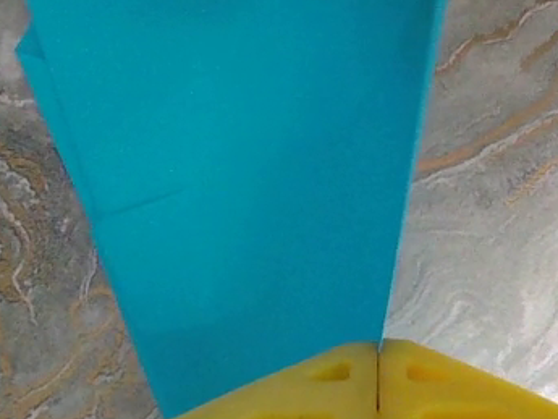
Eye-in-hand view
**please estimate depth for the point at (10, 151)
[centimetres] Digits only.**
12.5

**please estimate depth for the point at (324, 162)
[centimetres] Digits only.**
11.6

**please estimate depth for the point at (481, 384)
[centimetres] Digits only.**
7.5

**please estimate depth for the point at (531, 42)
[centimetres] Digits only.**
12.3

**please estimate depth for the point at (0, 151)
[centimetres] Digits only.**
12.5

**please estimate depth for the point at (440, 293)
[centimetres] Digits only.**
12.0

